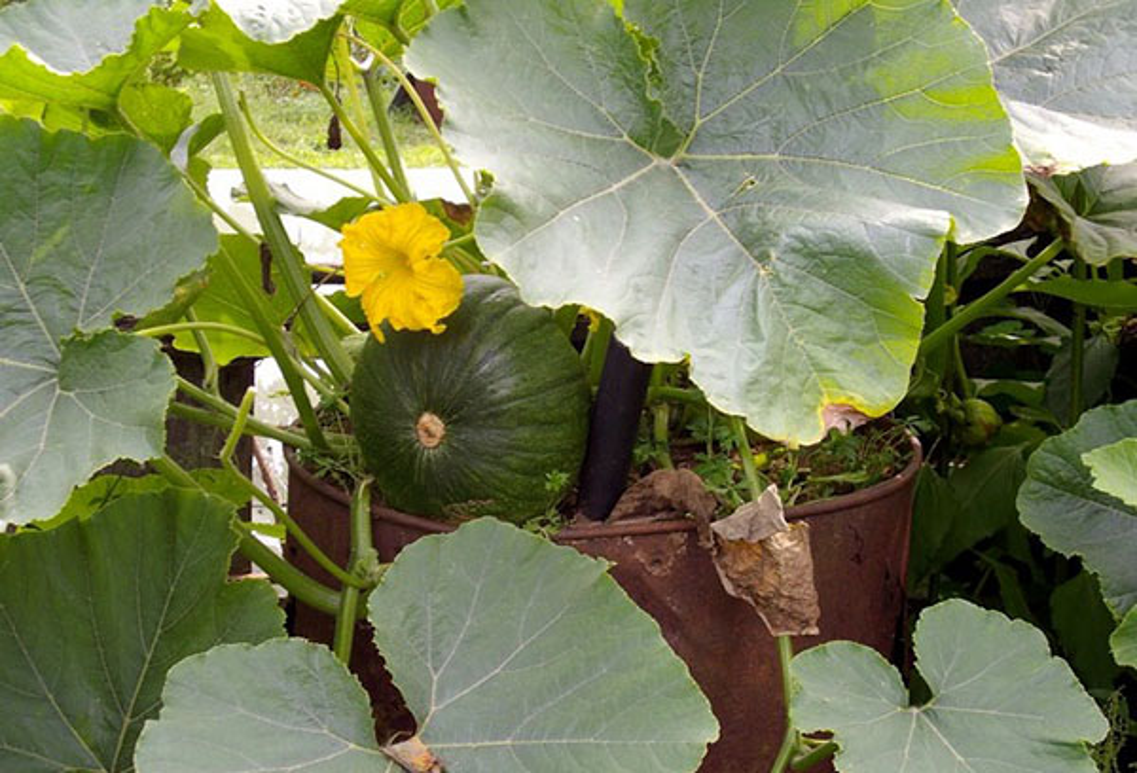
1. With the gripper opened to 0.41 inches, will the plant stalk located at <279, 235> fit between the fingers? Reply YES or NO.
NO
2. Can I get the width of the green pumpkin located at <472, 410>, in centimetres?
Approximately 21.5 centimetres
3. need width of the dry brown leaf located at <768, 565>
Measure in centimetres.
Approximately 8.1 centimetres
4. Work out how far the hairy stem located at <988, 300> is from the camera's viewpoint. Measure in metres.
Approximately 2.264 metres
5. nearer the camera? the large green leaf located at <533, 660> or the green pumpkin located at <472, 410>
The large green leaf
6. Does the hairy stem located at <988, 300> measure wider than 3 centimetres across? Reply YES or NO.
NO
